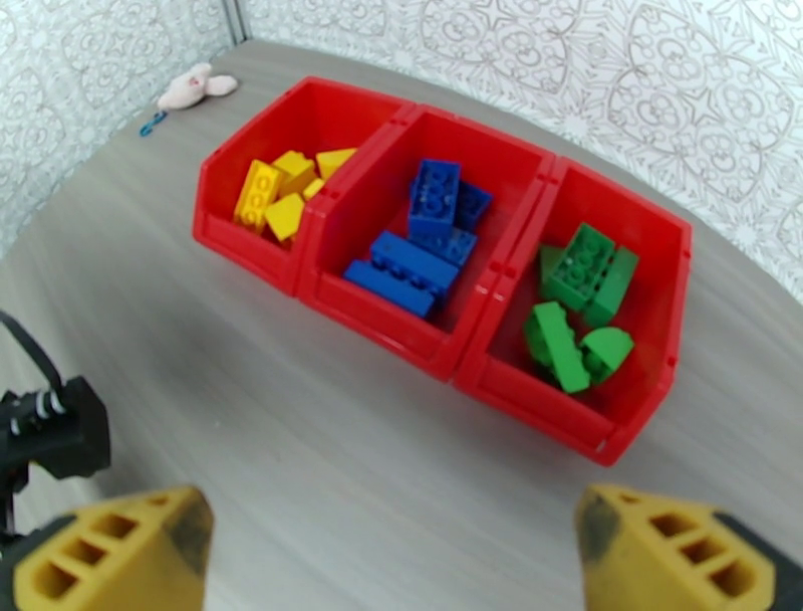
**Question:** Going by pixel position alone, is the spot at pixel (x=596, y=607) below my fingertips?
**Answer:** Yes.

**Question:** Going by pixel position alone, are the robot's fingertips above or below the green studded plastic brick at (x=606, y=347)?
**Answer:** In the photo, the robot's fingertips are below the green studded plastic brick at (x=606, y=347).

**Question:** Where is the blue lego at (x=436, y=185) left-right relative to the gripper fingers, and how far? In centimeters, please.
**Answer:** The lateral offset of the blue lego at (x=436, y=185) from the gripper fingertips is 2.6 centimeters right.

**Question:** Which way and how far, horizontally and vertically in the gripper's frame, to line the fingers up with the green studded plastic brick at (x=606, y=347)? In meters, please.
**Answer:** The in-plane displacement from the gripper axis to the green studded plastic brick at (x=606, y=347) amounts to 0.137 meters right and 0.056 meters down.

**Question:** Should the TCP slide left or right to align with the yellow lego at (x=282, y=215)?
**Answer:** The yellow lego at (x=282, y=215) lies to the gripper's left.

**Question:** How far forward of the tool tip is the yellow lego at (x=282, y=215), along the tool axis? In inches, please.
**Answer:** Projected onto the approach axis, the distance from the fingertips to the yellow lego at (x=282, y=215) comes to 10.2 inches.

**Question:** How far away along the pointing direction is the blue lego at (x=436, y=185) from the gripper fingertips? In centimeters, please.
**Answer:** The blue lego at (x=436, y=185) lies ahead of the gripper tips, along the gripper axis, by 25.9 centimeters.

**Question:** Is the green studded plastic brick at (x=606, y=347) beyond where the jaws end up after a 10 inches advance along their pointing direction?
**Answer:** no

